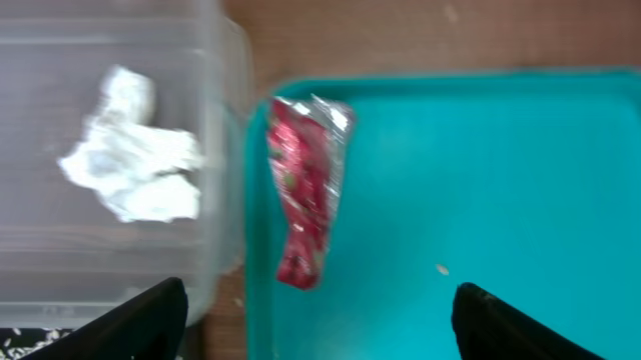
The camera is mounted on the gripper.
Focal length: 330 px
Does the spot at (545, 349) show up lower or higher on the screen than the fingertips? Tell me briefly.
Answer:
The spot at (545, 349) is lower in the 2D image.
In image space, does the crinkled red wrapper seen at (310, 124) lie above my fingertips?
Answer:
Yes.
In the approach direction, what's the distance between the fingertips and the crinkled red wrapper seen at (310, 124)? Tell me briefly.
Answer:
Roughly 14.7 cm.
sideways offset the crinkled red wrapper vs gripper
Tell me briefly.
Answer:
0.7 cm to the left.
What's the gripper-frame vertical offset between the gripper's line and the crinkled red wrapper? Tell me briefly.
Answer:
0.9 cm up relative to the gripper axis.
